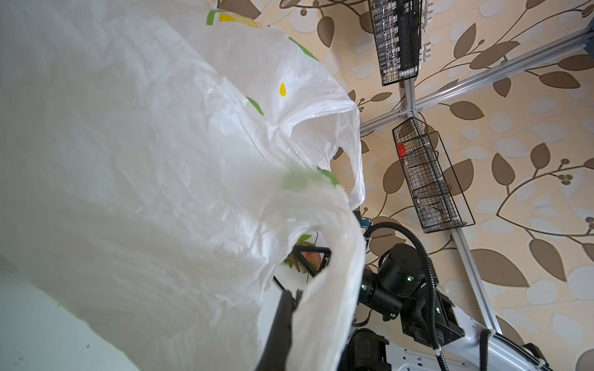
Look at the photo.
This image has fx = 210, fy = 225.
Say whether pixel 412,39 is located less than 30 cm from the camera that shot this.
No.

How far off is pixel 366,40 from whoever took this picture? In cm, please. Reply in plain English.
Seen from the camera, pixel 366,40 lies at a depth of 63.6 cm.

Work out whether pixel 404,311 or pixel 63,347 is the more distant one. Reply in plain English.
Of pixel 404,311 and pixel 63,347, the one with the larger depth is pixel 404,311.

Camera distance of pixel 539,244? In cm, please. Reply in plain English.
Along the camera's viewing axis, pixel 539,244 is 61.5 cm out.

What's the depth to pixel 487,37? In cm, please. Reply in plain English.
The distance between the lens and pixel 487,37 is 66.7 cm.

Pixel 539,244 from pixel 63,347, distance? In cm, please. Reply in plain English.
The 3D distance between pixel 539,244 and pixel 63,347 comes to 102.3 cm.

